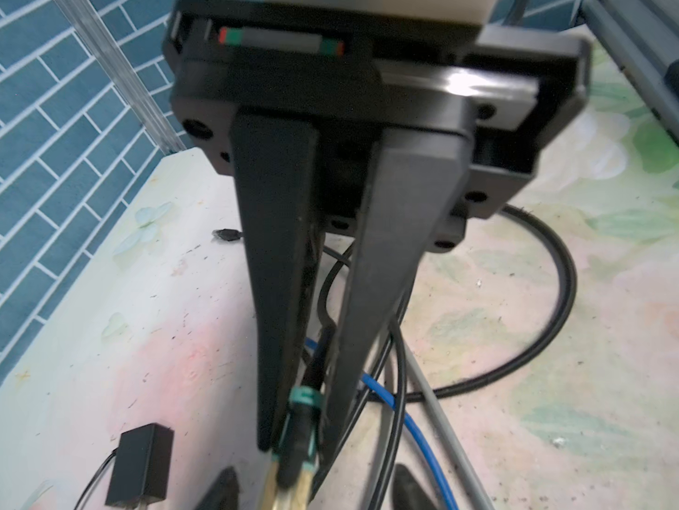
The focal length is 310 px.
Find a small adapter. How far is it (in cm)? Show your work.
Location: (139, 479)
Edge pixels: (112, 471), (167, 483)
Size in pixels = √((167 − 112)² + (483 − 471)²) = 56 px
Real size ≈ 4.1 cm
Depth = focal length × real size / size in pixels = 310 × 4.1 / 56 = 22.7 cm
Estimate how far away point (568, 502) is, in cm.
15.9
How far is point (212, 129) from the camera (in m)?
0.08
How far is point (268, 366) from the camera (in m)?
0.08
